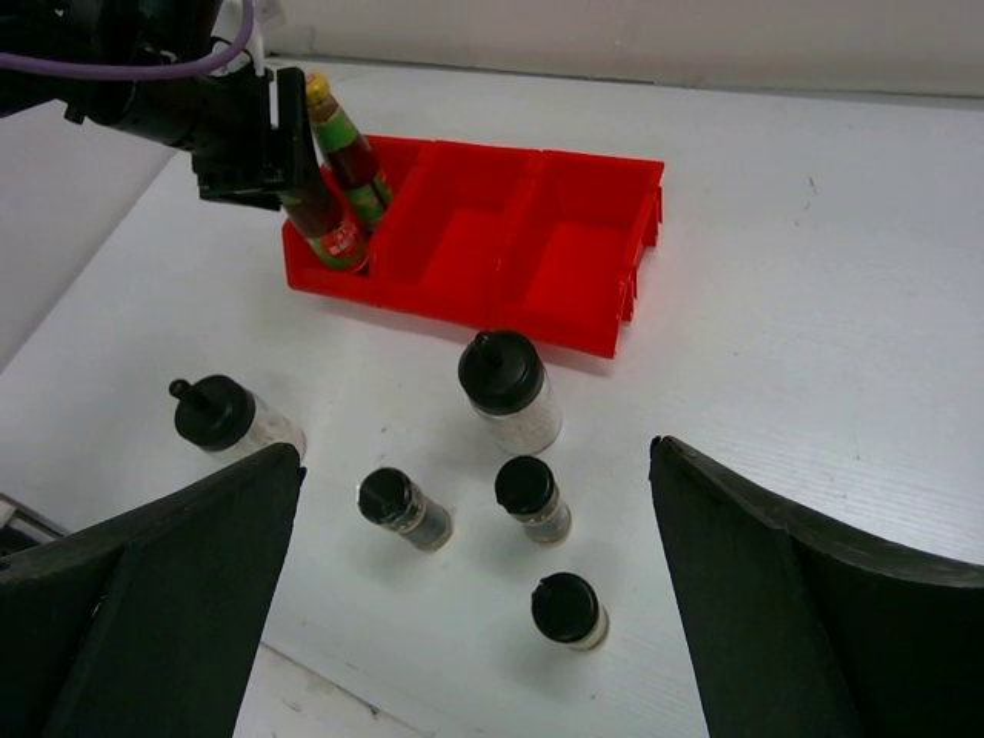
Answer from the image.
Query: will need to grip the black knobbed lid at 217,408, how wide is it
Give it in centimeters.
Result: 6.3 cm
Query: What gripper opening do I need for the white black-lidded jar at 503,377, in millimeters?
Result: 58 mm
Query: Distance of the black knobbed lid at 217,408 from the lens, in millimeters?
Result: 488 mm
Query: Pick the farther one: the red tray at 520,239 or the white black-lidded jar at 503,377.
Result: the red tray
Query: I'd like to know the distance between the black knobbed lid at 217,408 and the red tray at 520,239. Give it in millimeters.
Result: 299 mm
